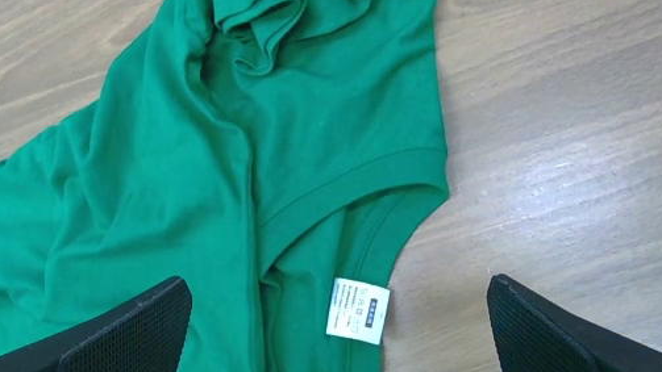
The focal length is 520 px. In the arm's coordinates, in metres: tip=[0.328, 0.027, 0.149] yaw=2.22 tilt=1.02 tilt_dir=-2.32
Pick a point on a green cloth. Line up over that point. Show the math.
Green cloth: at (254, 157)
Spot straight below the gripper: (412, 285)
Gap right in the picture ≈ -0.085 m
Gap up in the picture ≈ 0.072 m
Picture right, in the arm's axes = (cos(yaw), sin(yaw)) = (cos(2.22), sin(2.22)) = (-0.605, 0.797)
Picture up, in the arm's axes = (-sin(yaw), cos(yaw)) = (-0.797, -0.605)
Move = gap right · picture right + gap up · picture up = -0.085 · (-0.605, 0.797) + 0.072 · (-0.797, -0.605) = (-0.006, -0.111) m
Goal = tip + move = (0.328, 0.027) + (-0.006, -0.111) = (0.322, -0.084) m
Length of the move = √((-0.006)² + (-0.111)²) = 0.111 m
Lined up to begin with (within 0.02 m)? 0.111 ≥ 0.02, so no
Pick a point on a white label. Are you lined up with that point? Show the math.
White label: at (359, 302)
Spot straight below the gripper: (412, 285)
Gap right in the picture ≈ -0.026 m
Gap up in the picture ≈ -0.010 m
Picture right, in the arm's axes = (cos(yaw), sin(yaw)) = (cos(2.22), sin(2.22)) = (-0.605, 0.797)
Picture up, in the arm's axes = (-sin(yaw), cos(yaw)) = (-0.797, -0.605)
Move = gap right · picture right + gap up · picture up = -0.026 · (-0.605, 0.797) + (-0.010) · (-0.797, -0.605) = (0.024, -0.015) m
Goal = tip + move = (0.328, 0.027) + (0.024, -0.015) = (0.352, 0.012) m
Length of the move = √(0.024² + (-0.015)²) = 0.028 m
Lined up (within 0.02 m)? 0.028 ≥ 0.02, so no
